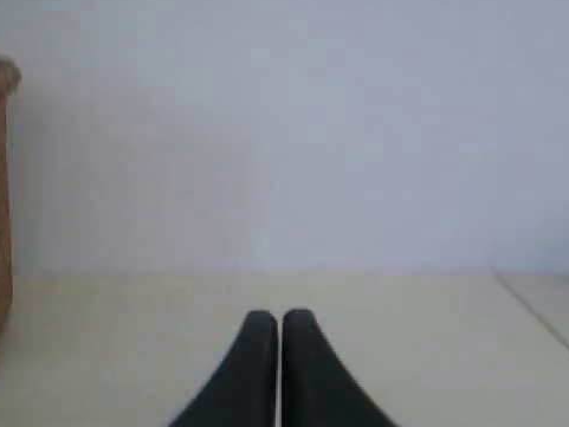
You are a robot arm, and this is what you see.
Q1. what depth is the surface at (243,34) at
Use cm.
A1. That's 60.1cm.

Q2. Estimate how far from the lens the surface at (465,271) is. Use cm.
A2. Looks like 73.6cm.

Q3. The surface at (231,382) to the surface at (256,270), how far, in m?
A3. Straight line: 0.626m.

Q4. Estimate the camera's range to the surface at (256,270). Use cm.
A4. Roughly 71.1cm.

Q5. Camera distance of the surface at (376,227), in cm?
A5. Approximately 70.6cm.

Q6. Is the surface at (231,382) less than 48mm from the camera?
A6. nope

